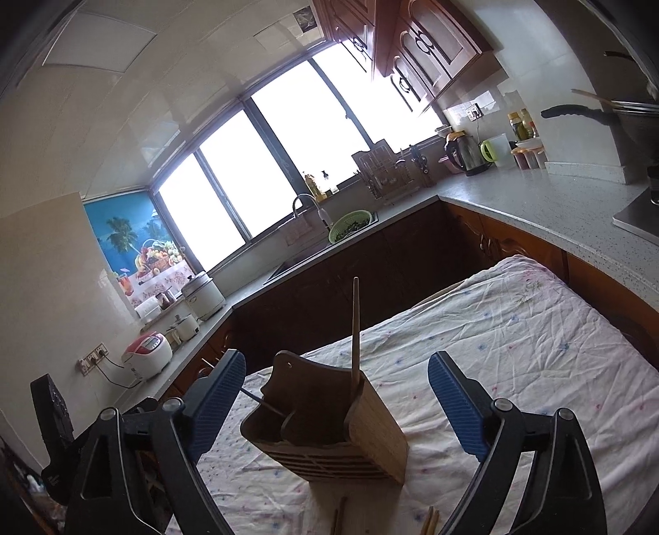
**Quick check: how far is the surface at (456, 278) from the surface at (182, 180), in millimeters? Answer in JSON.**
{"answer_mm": 2493}

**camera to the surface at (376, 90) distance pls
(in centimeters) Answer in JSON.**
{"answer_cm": 156.7}

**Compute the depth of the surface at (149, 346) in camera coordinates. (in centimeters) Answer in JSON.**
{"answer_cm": 104.9}

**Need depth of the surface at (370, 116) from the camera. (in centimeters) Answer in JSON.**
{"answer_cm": 167.0}

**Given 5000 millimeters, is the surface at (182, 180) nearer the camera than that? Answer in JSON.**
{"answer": true}

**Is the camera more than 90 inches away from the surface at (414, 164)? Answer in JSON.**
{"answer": false}

